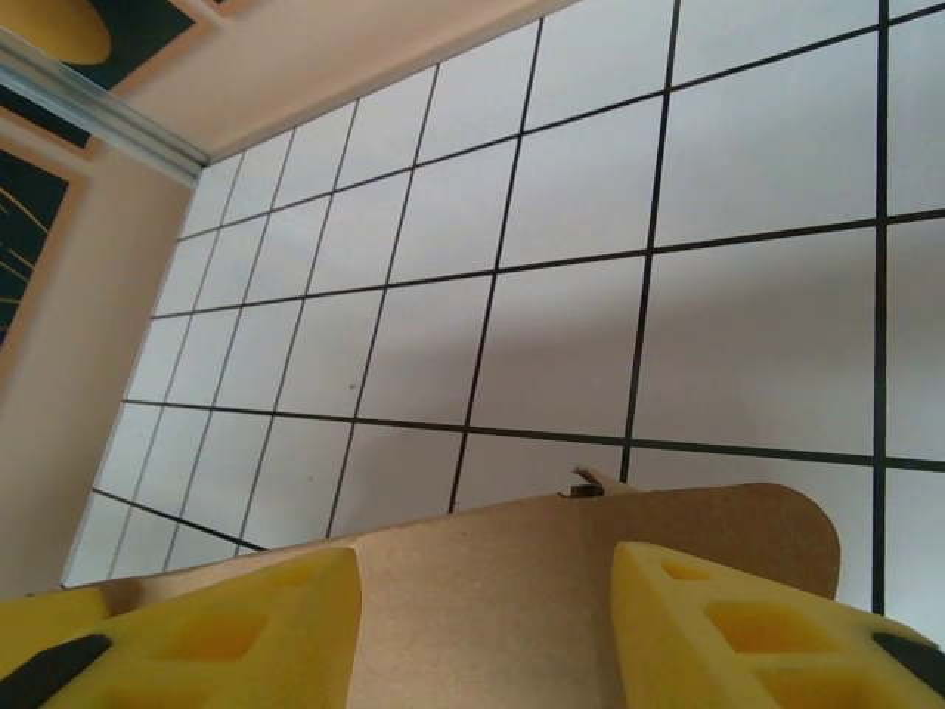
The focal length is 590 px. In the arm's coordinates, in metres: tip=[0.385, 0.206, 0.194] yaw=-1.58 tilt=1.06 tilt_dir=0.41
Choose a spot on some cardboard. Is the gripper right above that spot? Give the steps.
Cardboard: pixel (488, 609)
Spot straight below the gripper: (583, 589)
Error right in the image ≈ -0.020 m
Error up in the image ≈ -0.003 m
Image right, in the arm's axes = (cos(yaw), sin(yaw)) = (cos(-1.58), sin(-1.58)) = (-0.009, -1.000)
Image up, in the arm's axes = (-sin(yaw), cos(yaw)) = (1.000, -0.009)
Move = error right × image right + error up × image up = -0.020 × (-0.009, -1.000) + (-0.003) × (1.000, -0.009) = (-0.003, 0.020) m
Target = tip + move = (0.385, 0.206) + (-0.003, 0.020) = (0.382, 0.226) m
Length of the move = √((-0.003)² + 0.020²) = 0.02022 m
Lined up (within 0.02 m)? 0.02022 ≥ 0.02, so no
